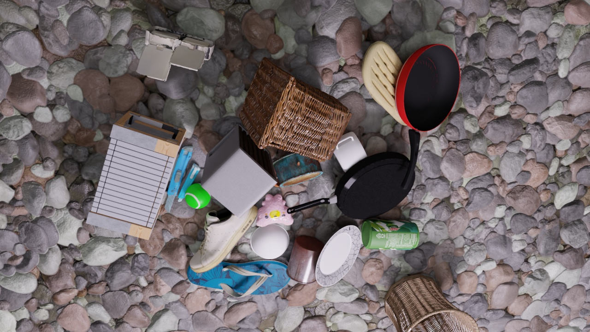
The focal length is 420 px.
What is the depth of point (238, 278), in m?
1.165
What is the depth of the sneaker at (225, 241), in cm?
111.5
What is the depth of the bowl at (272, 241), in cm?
117.8
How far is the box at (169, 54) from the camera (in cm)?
91.8
